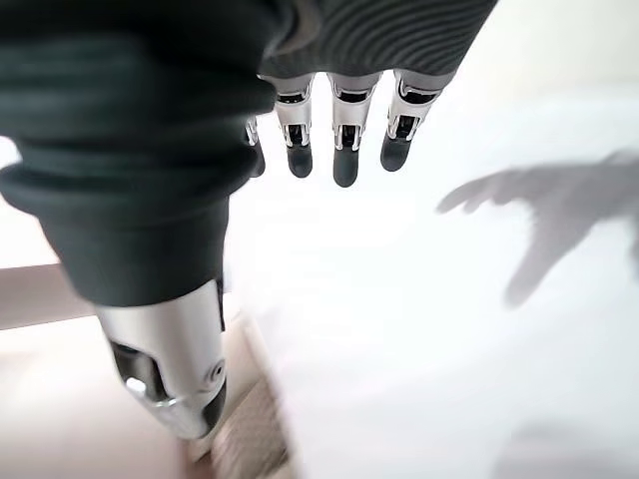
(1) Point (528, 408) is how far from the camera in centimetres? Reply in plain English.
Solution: Estimated at 24.0 cm.
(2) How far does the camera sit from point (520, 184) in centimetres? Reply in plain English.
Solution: Somewhere near 24.5 cm.
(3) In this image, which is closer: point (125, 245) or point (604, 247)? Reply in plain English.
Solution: Point (125, 245) is nearer.
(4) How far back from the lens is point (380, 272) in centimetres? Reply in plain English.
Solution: Estimated at 36.2 cm.
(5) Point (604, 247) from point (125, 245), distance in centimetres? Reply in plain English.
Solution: Straight line: 27.0 cm.
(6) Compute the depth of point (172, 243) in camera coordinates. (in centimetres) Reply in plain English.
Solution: Estimated at 7.4 cm.
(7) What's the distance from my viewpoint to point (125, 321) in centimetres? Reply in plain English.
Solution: Its depth is about 10.0 cm.
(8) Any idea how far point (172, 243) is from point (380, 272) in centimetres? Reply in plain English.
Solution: It's about 31.2 cm.
